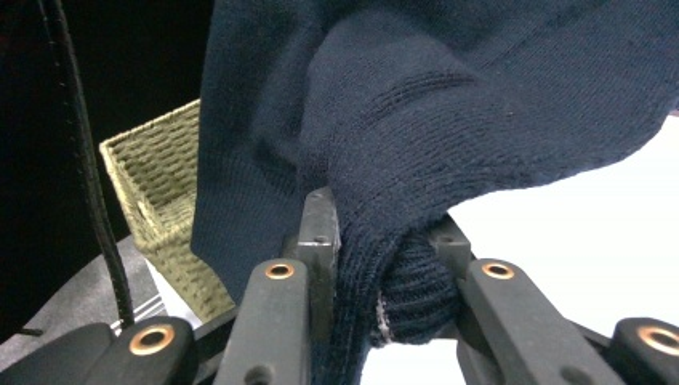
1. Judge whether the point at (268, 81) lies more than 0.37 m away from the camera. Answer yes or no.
No.
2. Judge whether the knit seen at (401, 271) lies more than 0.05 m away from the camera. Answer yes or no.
Yes.
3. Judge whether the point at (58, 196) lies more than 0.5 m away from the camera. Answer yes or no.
Yes.
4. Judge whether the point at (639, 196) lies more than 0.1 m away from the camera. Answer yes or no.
Yes.
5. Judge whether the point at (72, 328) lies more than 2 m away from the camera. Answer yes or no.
No.
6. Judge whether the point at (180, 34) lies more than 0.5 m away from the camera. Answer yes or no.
Yes.
